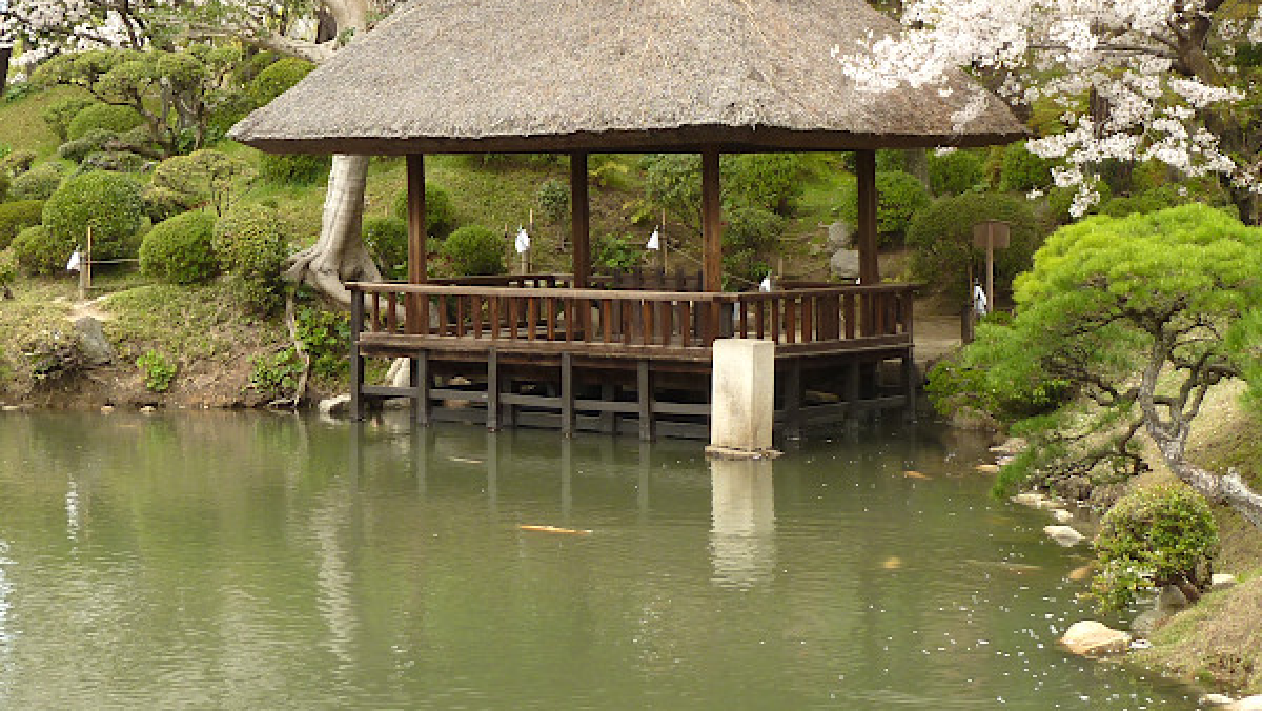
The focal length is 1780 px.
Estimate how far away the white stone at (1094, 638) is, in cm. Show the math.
Edges: (1060, 638), (1130, 638)
Actual size ≈ 40.0 cm
Apparent size = 1130 - 1060 = 70 px
Distance from the camera = focal length · actual size / apparent size = 1780 · 40.0 / 70 = 1017.1 cm
